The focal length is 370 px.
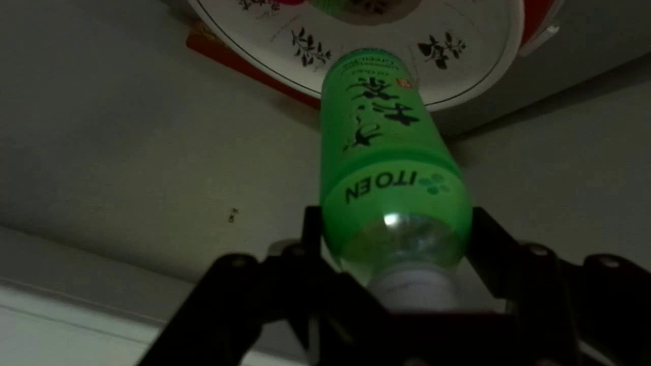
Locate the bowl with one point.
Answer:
(473, 84)

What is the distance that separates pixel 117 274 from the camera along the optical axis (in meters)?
0.622

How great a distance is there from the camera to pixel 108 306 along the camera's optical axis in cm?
54.0

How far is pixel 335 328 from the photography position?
87 millimetres

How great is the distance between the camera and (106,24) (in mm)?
609

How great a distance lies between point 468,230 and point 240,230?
59.3 centimetres

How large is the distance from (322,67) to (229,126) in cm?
23.5

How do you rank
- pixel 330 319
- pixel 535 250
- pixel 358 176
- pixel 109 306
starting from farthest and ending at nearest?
pixel 109 306 → pixel 358 176 → pixel 535 250 → pixel 330 319

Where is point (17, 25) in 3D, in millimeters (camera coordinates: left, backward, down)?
(486, -586, -250)

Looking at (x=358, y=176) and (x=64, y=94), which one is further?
(x=64, y=94)

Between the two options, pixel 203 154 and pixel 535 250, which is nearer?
pixel 535 250

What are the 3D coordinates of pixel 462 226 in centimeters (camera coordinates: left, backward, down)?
(-5.0, -13.8, 1.6)

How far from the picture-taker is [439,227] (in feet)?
0.440

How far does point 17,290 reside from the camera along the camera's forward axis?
502mm

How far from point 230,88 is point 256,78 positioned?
0.051m

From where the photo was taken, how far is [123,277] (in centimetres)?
61.9

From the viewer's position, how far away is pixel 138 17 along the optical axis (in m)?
0.616

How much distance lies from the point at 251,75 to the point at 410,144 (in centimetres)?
54.1
